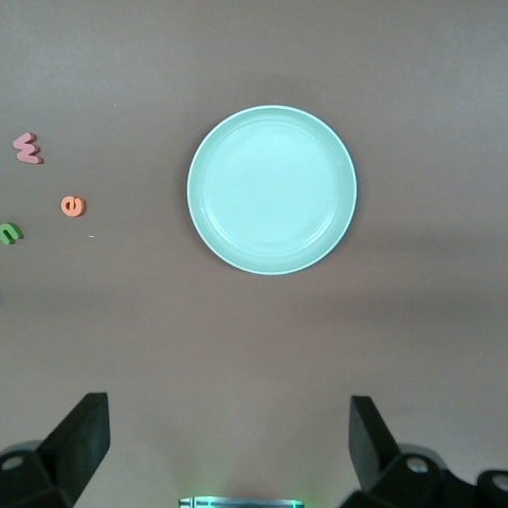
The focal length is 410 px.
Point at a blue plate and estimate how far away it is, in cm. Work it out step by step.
Pixel: (272, 182)
Opposite edges: (187, 190), (356, 190)
Size in pixels = 356 − 187 = 169 px
Actual size ≈ 19.7 cm
Depth = focal length × actual size ÷ size in pixels = 410 × 19.7 ÷ 169 = 47.8 cm
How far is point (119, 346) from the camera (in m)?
0.562
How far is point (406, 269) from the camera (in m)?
0.527
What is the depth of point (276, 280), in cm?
53.3
